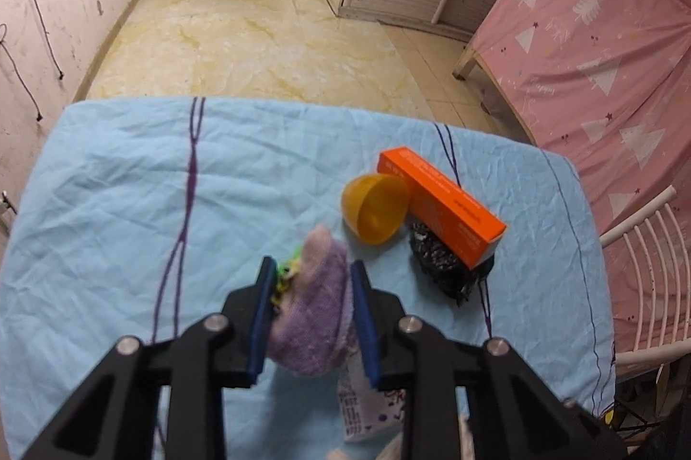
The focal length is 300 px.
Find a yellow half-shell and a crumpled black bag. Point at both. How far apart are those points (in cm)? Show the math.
Yellow half-shell: at (375, 209), depth ~ 16.2 cm
Crumpled black bag: at (447, 271), depth ~ 15.7 cm
Offset in the image plane ~ 5.7 cm
Depth offset = 16.2 - 15.7 = 0.5 cm
Straight-line distance = sqrt(offset in the image plane**2 + depth offset**2) = sqrt(5.7**2 + 0.5**2) = 5.7 cm
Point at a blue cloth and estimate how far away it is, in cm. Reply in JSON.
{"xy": [116, 209], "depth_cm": 16.0}
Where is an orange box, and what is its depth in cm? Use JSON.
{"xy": [442, 199], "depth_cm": 15.4}
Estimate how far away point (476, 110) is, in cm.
153.9
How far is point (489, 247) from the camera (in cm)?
13.7
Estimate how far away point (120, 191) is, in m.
0.165
